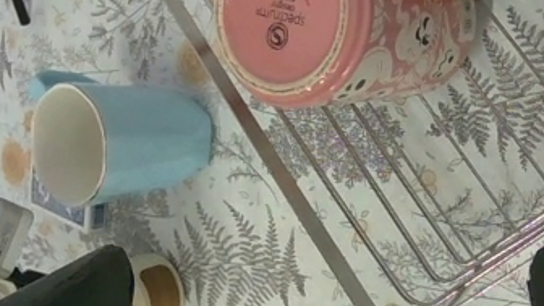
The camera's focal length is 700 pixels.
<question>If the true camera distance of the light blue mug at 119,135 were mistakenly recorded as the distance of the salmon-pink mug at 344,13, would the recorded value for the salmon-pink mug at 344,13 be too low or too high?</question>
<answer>too high</answer>
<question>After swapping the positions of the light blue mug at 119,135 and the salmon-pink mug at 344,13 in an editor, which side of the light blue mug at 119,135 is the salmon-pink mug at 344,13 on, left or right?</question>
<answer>left</answer>
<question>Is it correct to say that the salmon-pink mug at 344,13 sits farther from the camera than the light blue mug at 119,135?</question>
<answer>no</answer>
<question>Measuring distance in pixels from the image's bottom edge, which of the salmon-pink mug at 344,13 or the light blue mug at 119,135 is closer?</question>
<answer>the light blue mug</answer>
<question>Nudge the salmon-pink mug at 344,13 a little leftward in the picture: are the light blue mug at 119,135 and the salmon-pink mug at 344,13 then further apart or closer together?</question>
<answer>closer together</answer>
